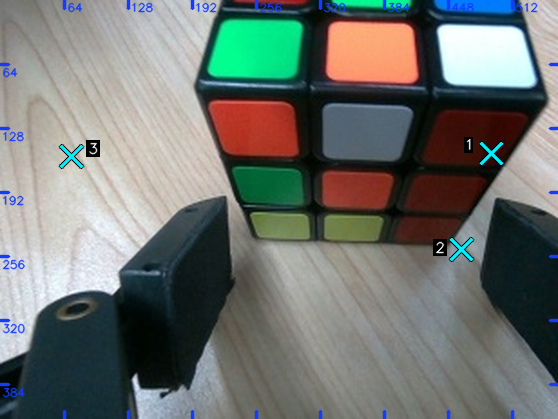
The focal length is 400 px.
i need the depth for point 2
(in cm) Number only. 10.3
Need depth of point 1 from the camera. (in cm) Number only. 6.1
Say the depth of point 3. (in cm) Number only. 13.1
